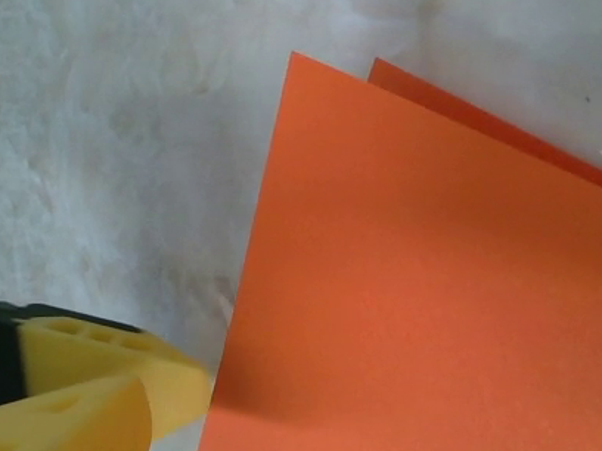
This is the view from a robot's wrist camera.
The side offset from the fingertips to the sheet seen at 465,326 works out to 1.7 centimeters right.
